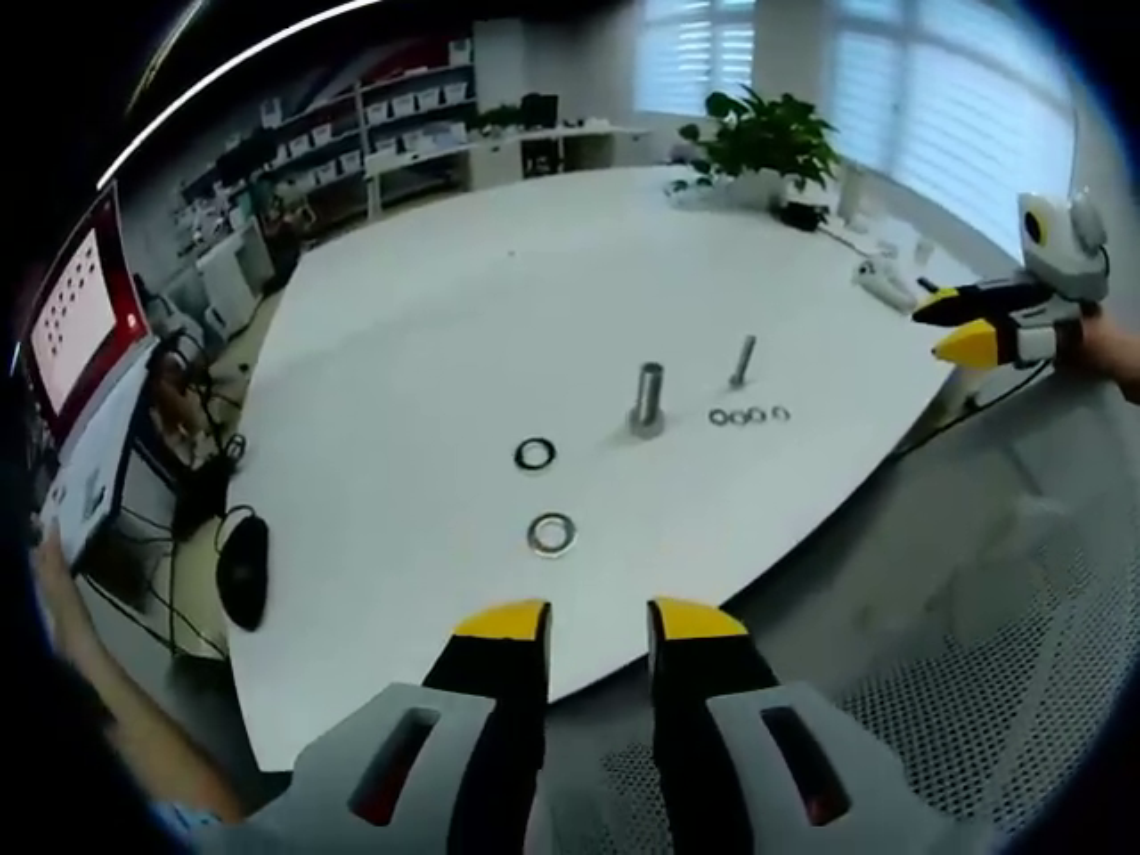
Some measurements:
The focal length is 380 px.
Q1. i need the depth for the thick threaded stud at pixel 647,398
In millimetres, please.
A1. 300 millimetres

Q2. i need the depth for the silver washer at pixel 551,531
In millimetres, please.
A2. 273 millimetres

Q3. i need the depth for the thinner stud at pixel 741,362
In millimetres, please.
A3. 345 millimetres

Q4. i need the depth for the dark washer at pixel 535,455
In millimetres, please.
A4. 317 millimetres

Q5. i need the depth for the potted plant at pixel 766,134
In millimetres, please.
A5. 597 millimetres

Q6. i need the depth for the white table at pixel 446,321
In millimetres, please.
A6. 453 millimetres

